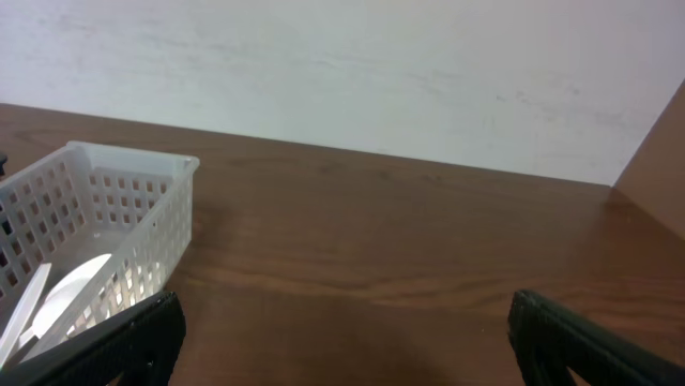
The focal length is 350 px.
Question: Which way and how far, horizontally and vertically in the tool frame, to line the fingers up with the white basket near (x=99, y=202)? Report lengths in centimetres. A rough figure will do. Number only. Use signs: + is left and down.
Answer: (+24, +8)

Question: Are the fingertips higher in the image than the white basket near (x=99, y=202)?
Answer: no

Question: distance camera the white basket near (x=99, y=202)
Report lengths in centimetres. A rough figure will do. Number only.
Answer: 34

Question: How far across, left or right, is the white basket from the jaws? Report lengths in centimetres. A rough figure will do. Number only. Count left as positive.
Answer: +24

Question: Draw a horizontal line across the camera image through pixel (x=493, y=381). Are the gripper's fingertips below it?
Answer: no

